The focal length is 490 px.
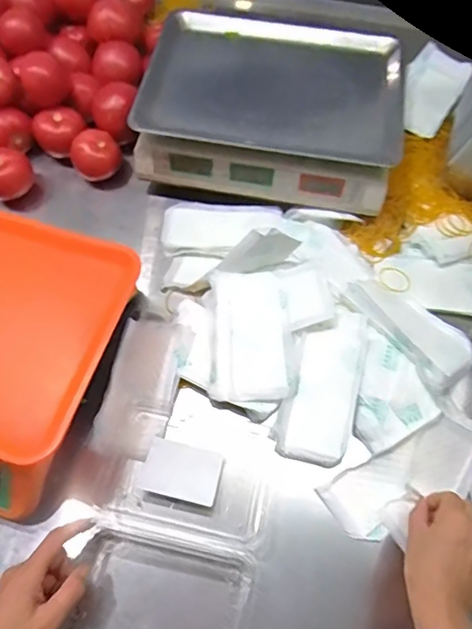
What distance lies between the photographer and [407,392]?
1.783ft

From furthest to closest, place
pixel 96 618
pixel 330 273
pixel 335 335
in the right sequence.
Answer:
pixel 330 273 > pixel 335 335 > pixel 96 618

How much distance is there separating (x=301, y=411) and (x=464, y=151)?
0.392m

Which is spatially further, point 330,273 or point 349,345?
point 330,273

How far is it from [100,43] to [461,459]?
2.441 feet

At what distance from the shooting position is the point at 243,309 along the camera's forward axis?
581 millimetres

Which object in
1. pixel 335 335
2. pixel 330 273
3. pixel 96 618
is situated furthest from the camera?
pixel 330 273

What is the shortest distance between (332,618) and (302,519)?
9.5 cm

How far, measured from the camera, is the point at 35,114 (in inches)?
27.69

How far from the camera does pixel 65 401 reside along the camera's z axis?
1.458 ft

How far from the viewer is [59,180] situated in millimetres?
726

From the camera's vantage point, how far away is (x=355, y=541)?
20.18 inches

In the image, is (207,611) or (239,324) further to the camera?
(239,324)

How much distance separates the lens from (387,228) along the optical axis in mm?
661

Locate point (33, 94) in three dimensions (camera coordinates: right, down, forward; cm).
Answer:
(-27.4, -29.9, 66.4)

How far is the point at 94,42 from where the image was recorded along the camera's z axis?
736 mm

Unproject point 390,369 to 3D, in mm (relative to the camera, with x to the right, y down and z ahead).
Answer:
(175, 62, 554)

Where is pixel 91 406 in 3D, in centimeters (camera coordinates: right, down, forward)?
(-16.3, 10.3, 55.1)

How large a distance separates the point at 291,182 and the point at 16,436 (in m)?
0.434

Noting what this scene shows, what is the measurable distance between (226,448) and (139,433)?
9.8 cm

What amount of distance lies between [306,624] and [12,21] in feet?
2.765

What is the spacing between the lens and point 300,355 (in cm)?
57.0

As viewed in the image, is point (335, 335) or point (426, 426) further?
point (335, 335)
